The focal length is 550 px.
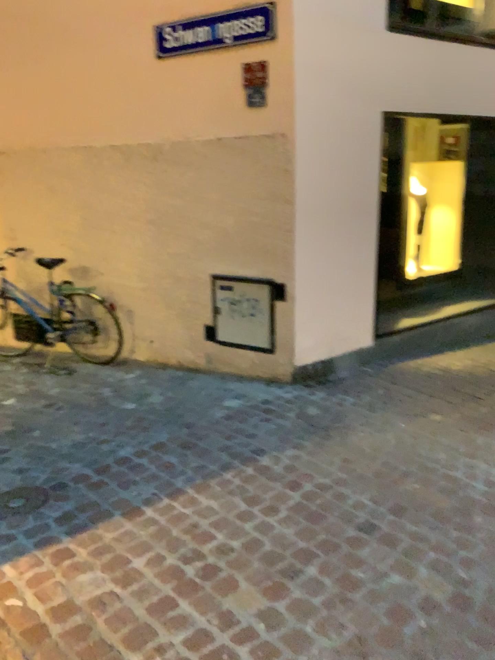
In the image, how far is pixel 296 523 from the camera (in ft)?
7.56

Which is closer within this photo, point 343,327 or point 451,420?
point 451,420

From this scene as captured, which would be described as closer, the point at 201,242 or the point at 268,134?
the point at 268,134

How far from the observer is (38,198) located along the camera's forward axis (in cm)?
490

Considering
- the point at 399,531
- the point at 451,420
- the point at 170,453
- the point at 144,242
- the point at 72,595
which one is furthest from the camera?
the point at 144,242

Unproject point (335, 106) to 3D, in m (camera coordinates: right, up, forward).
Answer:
(0.58, 1.42, 3.60)

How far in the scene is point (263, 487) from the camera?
102 inches

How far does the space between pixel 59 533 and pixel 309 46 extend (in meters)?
3.03

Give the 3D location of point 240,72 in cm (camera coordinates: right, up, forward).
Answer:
(-4, 162, 357)

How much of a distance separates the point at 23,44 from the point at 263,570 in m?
4.49

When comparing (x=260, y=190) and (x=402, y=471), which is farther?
(x=260, y=190)

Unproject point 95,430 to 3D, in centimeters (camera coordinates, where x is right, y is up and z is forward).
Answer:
(-91, -65, 331)

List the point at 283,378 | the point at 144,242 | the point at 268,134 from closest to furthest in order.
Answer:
1. the point at 268,134
2. the point at 283,378
3. the point at 144,242

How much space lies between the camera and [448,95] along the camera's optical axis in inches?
164

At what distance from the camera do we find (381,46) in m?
3.71

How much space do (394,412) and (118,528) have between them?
189 centimetres

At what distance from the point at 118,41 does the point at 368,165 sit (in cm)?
203

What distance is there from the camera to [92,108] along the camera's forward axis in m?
4.30

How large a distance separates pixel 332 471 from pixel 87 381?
2.31 metres

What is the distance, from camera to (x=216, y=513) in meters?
2.39

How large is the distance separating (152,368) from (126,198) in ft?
4.52

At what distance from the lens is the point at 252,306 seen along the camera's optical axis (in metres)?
3.95

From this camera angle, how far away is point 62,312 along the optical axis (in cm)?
475
